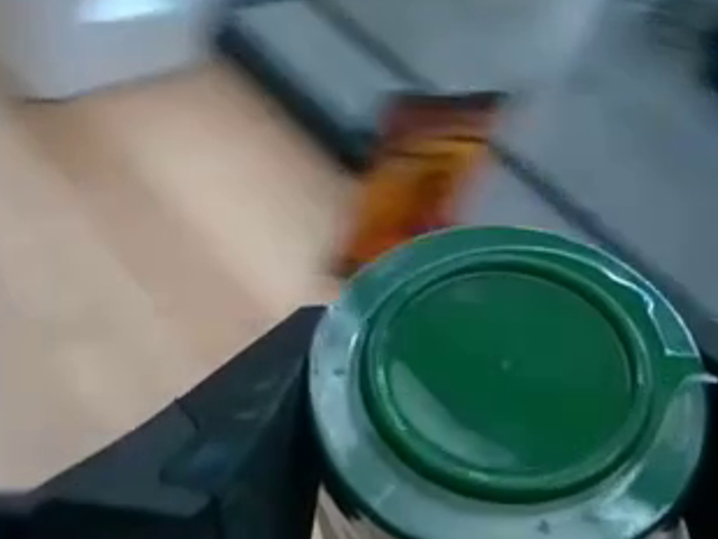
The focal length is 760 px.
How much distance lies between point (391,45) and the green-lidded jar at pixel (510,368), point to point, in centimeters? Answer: 226.6
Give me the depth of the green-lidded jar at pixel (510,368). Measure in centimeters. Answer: 8.2
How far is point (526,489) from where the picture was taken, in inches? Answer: 2.9
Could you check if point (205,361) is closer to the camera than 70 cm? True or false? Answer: true
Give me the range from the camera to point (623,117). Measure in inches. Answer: 91.0
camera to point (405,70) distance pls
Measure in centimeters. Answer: 215.0
